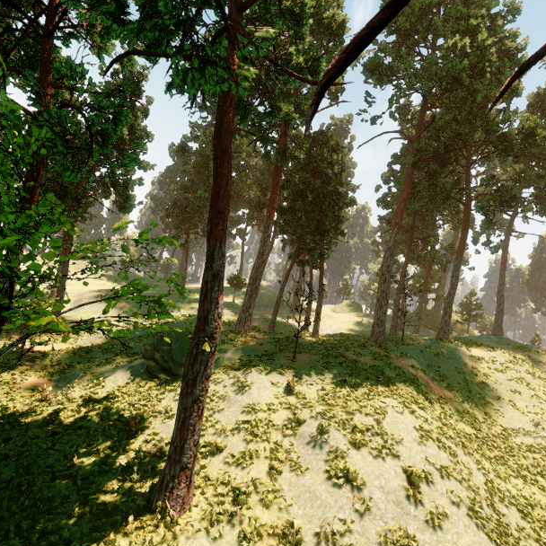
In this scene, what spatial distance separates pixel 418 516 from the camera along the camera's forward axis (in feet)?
34.0

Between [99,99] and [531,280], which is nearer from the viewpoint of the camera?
[99,99]

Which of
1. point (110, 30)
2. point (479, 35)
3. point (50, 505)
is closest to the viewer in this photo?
point (110, 30)

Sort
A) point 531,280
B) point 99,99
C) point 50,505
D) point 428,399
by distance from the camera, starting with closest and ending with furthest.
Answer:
point 50,505 < point 99,99 < point 428,399 < point 531,280

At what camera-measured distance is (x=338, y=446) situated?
11.9m

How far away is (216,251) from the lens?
9.87 meters

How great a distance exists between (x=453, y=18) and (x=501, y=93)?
1127 inches

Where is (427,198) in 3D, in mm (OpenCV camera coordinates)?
(15866, -7757, 29251)

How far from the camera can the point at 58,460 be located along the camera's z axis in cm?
1131

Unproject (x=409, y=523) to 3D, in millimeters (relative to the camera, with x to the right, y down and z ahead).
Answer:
(4725, 8683, 10092)

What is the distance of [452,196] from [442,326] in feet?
39.7

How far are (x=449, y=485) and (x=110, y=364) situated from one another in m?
20.1

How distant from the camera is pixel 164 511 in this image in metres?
9.15

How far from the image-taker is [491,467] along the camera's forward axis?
14.3 meters

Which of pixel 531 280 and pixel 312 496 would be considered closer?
pixel 312 496

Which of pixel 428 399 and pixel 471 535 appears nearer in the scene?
pixel 471 535

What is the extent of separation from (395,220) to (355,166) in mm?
38820

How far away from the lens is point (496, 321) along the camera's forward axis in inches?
1313

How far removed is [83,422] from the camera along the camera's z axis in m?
13.3

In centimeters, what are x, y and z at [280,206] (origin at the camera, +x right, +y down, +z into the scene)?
(86, -739, 3140)

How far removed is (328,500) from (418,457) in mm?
4754

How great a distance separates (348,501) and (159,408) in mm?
9730

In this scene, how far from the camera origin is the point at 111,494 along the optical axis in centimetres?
994
